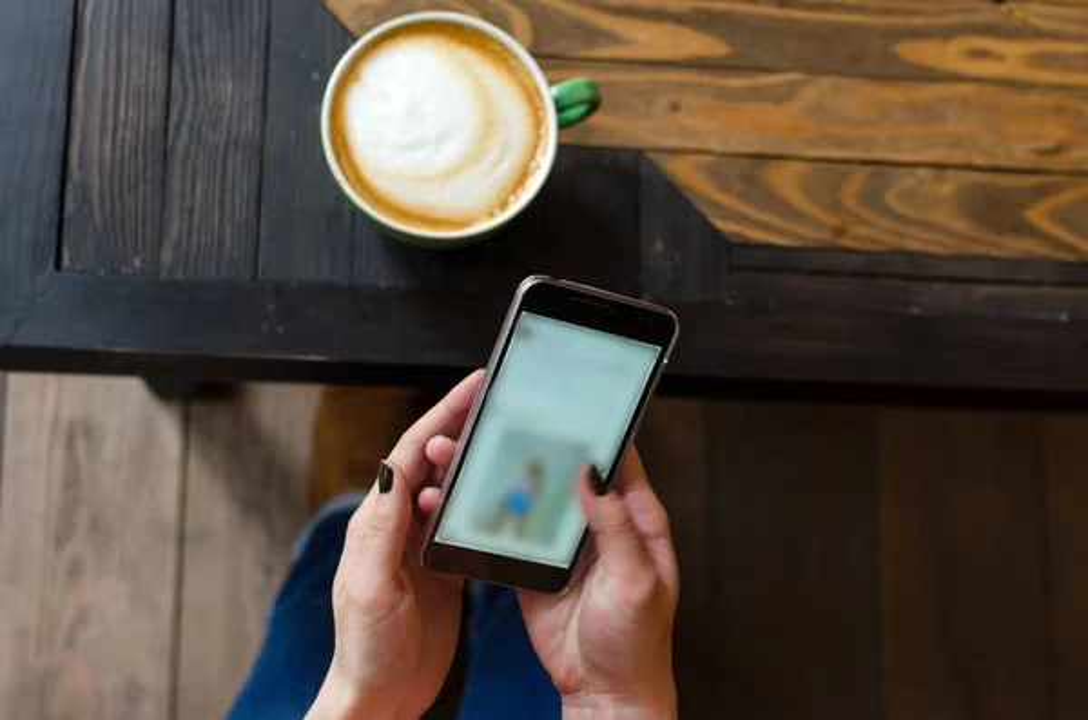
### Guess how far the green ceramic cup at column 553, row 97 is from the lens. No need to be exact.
676 mm

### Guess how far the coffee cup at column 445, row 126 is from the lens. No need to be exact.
661 mm

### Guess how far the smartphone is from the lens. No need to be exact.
689 mm

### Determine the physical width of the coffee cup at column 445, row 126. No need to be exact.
103 mm

